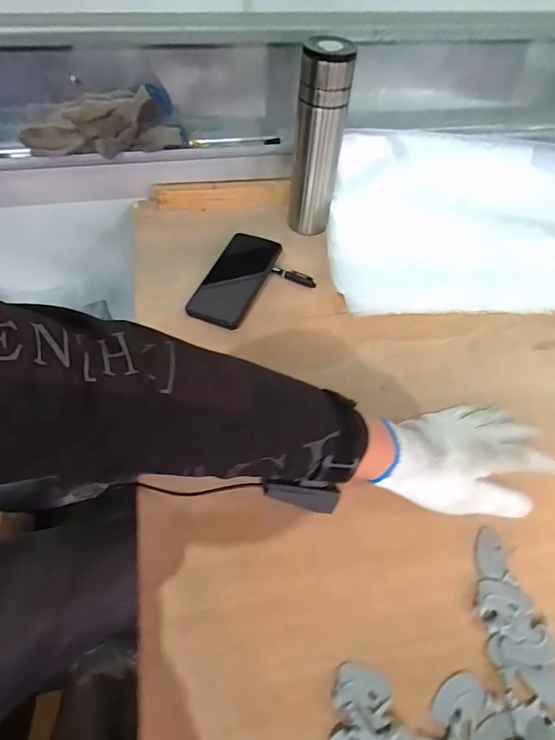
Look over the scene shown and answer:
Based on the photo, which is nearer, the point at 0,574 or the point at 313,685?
the point at 313,685

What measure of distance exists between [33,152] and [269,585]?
60.6cm

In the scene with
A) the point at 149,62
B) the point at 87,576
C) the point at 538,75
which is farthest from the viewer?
the point at 538,75

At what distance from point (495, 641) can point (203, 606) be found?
241 mm

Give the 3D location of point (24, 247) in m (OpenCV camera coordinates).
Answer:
(-0.410, -0.198, 0.659)

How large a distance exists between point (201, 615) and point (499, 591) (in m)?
0.255

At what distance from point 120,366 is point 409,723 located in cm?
32.8

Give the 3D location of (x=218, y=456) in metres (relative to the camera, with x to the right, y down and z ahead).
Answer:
(-0.041, 0.060, 0.282)

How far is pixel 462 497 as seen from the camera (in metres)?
0.351

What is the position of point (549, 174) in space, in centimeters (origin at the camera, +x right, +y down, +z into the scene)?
(44.2, -31.7, 66.0)

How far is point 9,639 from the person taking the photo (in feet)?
1.256

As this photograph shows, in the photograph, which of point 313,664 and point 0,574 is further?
point 0,574

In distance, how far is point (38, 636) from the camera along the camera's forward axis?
1.300ft

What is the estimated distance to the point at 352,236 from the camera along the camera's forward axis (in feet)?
2.047

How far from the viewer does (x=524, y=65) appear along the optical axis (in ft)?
2.558

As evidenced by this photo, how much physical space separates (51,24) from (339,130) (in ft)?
1.175

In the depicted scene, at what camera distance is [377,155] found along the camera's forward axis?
2.021 ft

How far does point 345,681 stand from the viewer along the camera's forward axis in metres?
0.311

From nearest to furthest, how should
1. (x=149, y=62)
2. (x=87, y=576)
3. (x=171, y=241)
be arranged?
1. (x=87, y=576)
2. (x=149, y=62)
3. (x=171, y=241)

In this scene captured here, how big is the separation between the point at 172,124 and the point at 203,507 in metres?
0.533

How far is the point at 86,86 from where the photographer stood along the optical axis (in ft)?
1.858

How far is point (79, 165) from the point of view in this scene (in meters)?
0.572

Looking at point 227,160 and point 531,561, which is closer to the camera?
point 531,561
